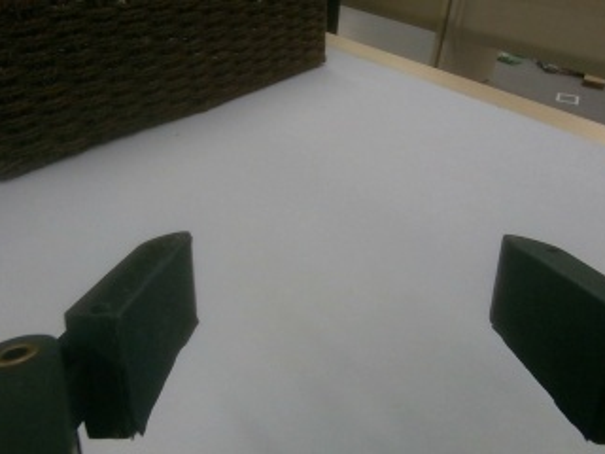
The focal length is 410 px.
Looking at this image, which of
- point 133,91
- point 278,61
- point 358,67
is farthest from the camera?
point 358,67

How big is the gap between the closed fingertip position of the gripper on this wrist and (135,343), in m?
0.059

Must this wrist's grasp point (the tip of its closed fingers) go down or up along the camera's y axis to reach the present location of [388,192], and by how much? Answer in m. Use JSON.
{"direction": "up", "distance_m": 0.034}

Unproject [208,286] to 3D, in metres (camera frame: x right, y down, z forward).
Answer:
(-0.056, 0.036, 0.247)

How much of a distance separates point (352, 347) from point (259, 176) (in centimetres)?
16.6

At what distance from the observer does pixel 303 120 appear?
0.404 m

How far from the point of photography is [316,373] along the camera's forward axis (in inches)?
8.12

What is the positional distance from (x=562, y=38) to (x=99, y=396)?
174.5 cm

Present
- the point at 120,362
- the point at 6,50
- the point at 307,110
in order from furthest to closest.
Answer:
1. the point at 307,110
2. the point at 6,50
3. the point at 120,362

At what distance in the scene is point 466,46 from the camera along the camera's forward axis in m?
1.823

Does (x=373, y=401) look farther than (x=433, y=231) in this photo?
No

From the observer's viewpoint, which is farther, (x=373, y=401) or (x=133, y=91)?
(x=133, y=91)

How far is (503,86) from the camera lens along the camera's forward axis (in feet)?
6.817

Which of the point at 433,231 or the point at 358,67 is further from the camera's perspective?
the point at 358,67

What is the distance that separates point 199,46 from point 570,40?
4.866 ft

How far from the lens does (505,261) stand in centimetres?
9.5

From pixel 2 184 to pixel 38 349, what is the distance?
0.324m

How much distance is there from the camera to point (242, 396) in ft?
0.646

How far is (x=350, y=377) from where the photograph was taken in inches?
8.06

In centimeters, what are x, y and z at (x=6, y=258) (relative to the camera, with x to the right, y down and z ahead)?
(-18.9, 2.0, 26.2)

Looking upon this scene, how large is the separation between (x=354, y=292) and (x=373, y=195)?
0.097 meters

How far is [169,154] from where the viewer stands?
0.354m

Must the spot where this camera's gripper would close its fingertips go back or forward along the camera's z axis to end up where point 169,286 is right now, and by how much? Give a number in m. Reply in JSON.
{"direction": "back", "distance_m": 0.029}

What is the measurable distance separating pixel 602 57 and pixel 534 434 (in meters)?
1.589

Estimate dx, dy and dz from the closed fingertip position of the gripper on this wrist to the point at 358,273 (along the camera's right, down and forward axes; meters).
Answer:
(0.025, 0.022, 0.144)

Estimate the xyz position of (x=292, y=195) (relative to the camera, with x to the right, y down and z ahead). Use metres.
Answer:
(-0.008, -0.024, 0.314)

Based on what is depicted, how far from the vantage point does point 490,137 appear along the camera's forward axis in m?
0.386
